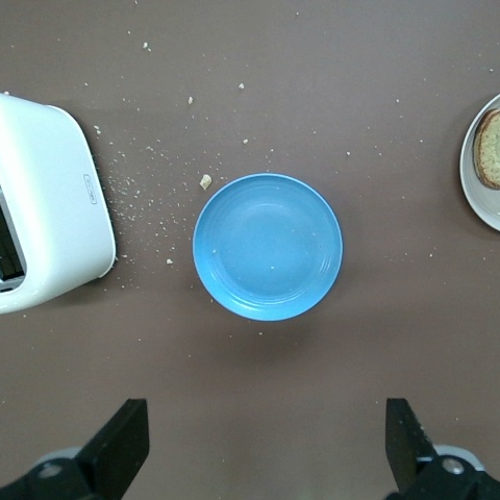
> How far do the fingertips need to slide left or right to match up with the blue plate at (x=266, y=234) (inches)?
1.1 inches to the left
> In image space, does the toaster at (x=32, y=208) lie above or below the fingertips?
above
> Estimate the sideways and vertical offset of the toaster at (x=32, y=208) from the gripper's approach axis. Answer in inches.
9.8 inches to the left, 3.4 inches up
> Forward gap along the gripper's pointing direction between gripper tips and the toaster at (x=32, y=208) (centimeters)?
24.0 centimeters
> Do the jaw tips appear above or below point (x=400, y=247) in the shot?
below
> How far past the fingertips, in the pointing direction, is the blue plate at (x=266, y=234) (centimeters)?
39.3 centimeters
